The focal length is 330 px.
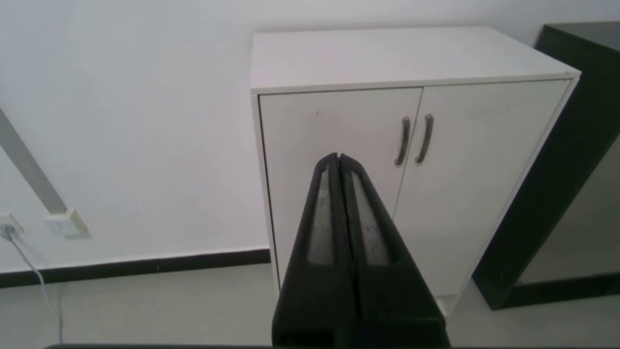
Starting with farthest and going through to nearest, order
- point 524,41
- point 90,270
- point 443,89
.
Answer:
point 90,270
point 524,41
point 443,89

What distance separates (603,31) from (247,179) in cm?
82.5

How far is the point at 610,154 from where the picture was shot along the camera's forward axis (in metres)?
0.584

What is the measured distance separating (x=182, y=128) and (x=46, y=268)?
67.8 cm

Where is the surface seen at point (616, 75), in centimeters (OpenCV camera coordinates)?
(52.8, -17.1, 55.6)

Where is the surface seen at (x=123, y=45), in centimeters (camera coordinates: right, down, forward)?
(-35.3, -24.5, 61.9)

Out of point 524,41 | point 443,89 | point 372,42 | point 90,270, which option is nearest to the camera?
point 443,89

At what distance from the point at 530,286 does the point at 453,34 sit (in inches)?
30.22

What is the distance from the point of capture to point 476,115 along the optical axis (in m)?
0.504

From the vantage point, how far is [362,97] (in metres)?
0.454

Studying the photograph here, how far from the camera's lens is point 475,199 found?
24.66 inches

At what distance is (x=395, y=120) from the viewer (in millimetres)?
488

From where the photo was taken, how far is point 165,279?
1021mm

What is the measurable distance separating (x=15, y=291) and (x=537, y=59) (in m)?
1.467

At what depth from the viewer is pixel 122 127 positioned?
0.722 m

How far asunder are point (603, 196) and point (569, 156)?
135 mm

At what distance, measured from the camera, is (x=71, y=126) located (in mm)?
705

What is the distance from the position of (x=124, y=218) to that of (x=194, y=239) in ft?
0.644

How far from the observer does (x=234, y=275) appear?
3.385ft

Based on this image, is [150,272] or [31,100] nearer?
[31,100]

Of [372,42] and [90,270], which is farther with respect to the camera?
[90,270]

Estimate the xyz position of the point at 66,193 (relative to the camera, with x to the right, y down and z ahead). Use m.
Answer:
(-0.611, 0.047, 0.812)

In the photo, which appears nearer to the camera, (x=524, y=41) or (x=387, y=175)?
(x=387, y=175)
